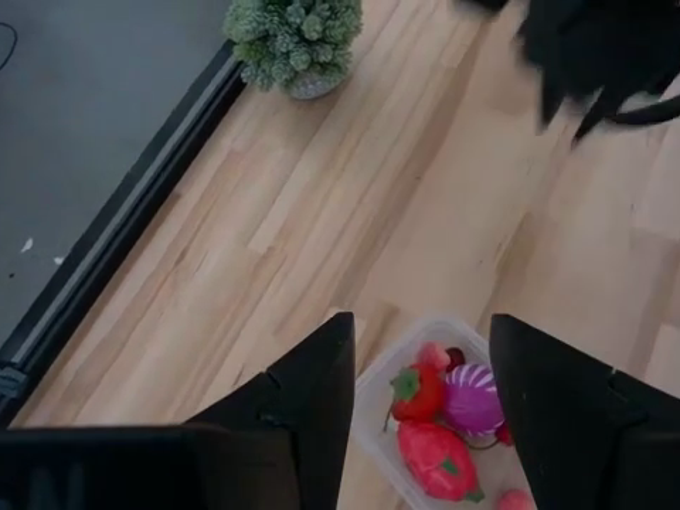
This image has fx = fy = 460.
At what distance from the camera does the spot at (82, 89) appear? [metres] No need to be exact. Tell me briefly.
Close to 2.11 m.

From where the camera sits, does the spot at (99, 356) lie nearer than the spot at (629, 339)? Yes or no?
No

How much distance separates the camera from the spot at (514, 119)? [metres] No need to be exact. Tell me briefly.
0.48 m.

